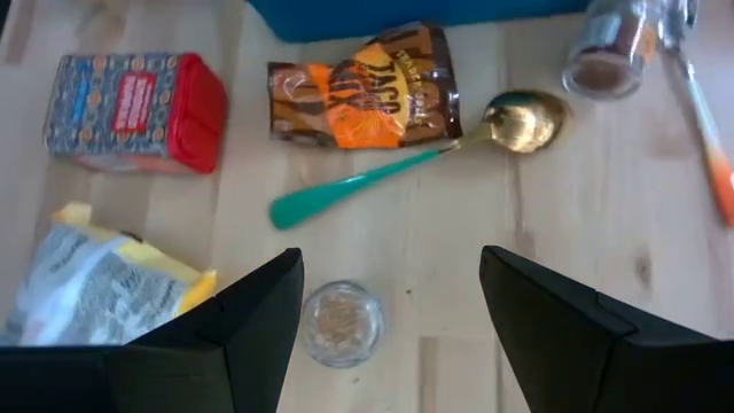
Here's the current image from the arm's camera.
how far away is pixel (693, 99) from the taco packet at (366, 88)
Answer: around 203 millimetres
distance from camera to pixel (565, 94)?
Answer: around 237 millimetres
I need to know if the taco packet at (366, 88) is closer than 420 millimetres to the camera.
Answer: yes
